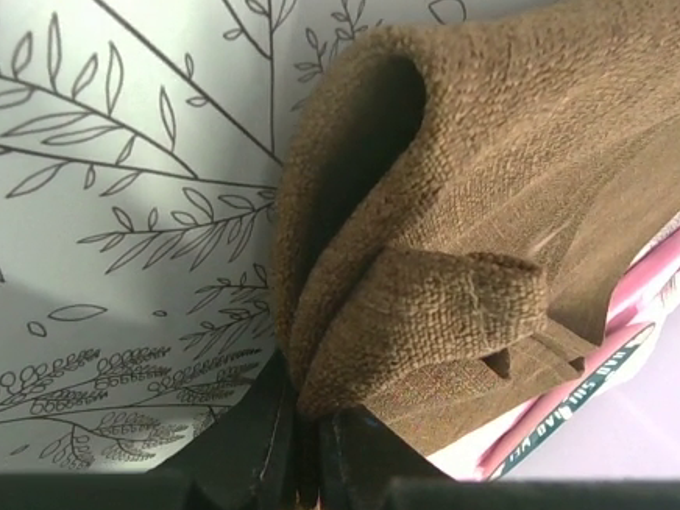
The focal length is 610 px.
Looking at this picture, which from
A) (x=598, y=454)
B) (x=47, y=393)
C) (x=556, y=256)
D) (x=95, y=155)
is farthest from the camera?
(x=598, y=454)

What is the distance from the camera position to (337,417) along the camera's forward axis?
3.97 inches

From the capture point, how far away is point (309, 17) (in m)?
0.084

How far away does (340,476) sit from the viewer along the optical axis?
7.5 centimetres

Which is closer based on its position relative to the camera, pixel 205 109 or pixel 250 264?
pixel 205 109

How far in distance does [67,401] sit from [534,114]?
0.317 feet

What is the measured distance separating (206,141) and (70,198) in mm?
20

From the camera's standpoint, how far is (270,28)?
8.1 cm

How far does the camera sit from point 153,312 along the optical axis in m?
0.103

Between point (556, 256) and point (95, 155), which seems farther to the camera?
point (556, 256)

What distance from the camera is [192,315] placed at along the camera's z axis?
0.365 ft

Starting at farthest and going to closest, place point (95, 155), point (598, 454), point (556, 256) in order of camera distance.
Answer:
point (598, 454)
point (556, 256)
point (95, 155)

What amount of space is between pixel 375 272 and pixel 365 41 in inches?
1.45

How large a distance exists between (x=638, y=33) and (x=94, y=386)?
0.120m

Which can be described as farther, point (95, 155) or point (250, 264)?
point (250, 264)

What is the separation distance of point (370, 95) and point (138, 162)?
36 mm

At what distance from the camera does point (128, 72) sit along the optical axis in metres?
0.071

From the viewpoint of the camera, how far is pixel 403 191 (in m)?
0.098

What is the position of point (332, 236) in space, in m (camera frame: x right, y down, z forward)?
(-0.001, -0.003, 0.112)

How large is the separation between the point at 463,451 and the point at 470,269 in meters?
0.343

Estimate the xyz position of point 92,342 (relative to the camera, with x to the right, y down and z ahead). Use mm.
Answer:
(-40, 14, 97)

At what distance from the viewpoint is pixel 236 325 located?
0.124 m

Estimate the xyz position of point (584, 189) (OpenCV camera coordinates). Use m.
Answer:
(0.077, -0.020, 0.198)
